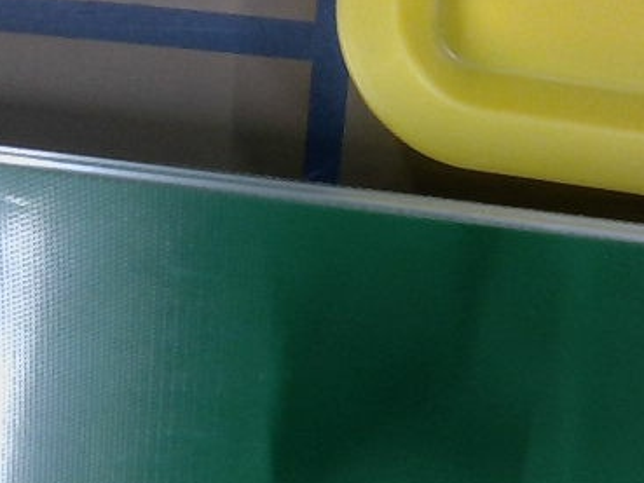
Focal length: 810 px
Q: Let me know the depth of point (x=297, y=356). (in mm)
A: 158 mm
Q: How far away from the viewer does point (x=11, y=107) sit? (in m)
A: 0.224 m
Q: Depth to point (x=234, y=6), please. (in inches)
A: 8.5 in
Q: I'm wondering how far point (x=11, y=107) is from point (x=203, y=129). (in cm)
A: 5.2 cm
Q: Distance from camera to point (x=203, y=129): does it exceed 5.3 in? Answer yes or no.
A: yes
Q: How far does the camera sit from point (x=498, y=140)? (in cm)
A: 18.7 cm
